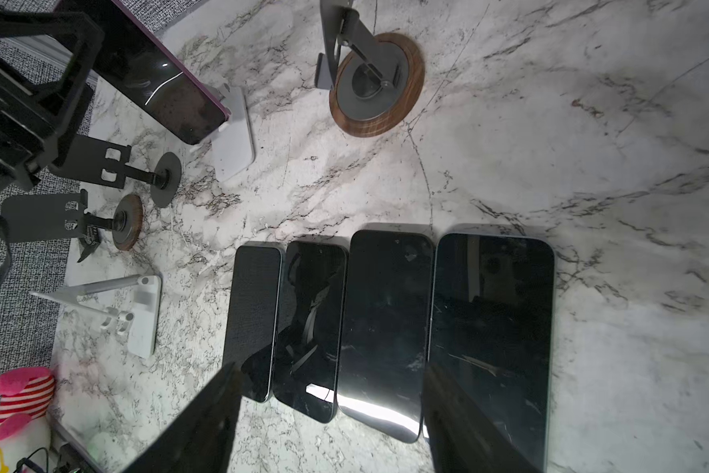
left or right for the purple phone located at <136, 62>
left
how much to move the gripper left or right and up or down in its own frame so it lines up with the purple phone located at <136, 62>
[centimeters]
18.4 left; 10.3 up
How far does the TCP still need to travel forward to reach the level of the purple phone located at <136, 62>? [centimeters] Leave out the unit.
24.0
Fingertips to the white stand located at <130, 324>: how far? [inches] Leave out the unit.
15.0
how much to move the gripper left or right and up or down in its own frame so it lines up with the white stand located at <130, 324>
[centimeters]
26.2 left; 18.4 down
